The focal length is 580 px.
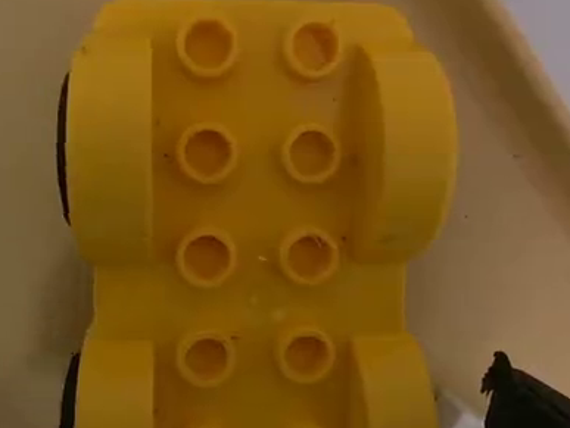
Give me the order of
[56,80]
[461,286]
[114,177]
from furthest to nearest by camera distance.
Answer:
[461,286] → [56,80] → [114,177]

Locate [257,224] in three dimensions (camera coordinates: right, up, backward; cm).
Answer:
(-0.5, -0.2, -9.1)

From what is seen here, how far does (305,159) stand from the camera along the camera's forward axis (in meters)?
0.09

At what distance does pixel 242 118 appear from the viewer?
0.290 feet

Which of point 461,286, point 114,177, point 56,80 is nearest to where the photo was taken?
point 114,177

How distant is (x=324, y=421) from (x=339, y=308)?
1.9 centimetres

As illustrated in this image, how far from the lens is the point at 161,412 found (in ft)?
0.30

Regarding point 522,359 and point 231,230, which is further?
point 522,359

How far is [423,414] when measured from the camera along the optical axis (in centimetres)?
9.2

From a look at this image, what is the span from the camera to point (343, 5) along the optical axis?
0.303ft

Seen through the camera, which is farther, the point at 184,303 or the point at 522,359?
the point at 522,359

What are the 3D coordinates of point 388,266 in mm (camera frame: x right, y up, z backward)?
(16, -8, -95)

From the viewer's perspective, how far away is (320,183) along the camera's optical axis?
0.09 m

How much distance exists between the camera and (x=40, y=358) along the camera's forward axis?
108 mm

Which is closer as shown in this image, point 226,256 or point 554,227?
point 226,256

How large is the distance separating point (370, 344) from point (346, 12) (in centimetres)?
5.4

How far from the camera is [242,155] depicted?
0.09m

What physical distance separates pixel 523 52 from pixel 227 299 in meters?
0.07

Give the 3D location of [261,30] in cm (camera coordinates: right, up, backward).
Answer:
(-0.4, 2.8, -8.8)

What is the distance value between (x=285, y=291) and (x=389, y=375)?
0.069 feet

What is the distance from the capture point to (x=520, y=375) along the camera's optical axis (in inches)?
3.65

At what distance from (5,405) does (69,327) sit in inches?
0.80

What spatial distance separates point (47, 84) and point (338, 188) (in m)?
0.06
